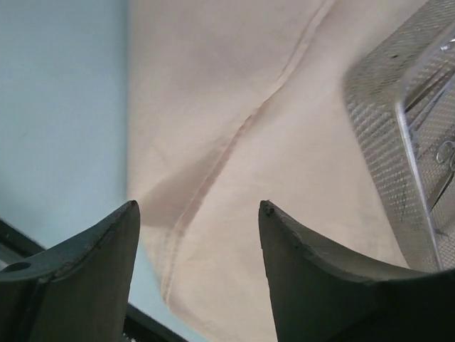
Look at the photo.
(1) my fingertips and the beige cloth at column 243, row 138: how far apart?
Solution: The fingertips are 13.0 centimeters from the beige cloth.
